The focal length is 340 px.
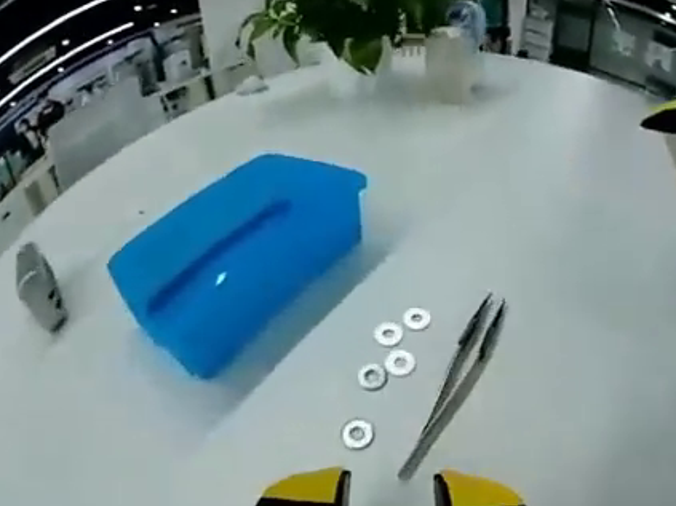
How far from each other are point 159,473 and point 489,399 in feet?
0.620

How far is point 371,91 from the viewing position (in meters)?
0.642

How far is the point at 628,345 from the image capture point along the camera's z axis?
14.6 centimetres

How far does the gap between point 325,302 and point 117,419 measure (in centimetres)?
16.8

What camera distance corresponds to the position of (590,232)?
0.761 feet

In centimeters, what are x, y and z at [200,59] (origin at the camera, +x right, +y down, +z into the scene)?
(-138.3, -188.7, 268.7)

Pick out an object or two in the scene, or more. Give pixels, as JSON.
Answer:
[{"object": "blue container", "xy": [237, 260]}]

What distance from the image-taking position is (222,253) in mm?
274

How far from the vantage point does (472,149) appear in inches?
14.64

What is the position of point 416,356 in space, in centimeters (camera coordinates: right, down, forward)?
(4.2, 5.7, 17.5)

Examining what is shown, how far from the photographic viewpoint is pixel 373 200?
0.998 feet

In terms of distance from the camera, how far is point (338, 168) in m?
0.248

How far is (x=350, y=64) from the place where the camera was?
1.811ft

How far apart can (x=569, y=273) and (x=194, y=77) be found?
10.089ft

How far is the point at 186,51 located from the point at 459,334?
10.717ft

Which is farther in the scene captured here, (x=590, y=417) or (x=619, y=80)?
(x=619, y=80)

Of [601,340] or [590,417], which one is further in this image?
[601,340]

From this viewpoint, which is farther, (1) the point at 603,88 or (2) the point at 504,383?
(1) the point at 603,88
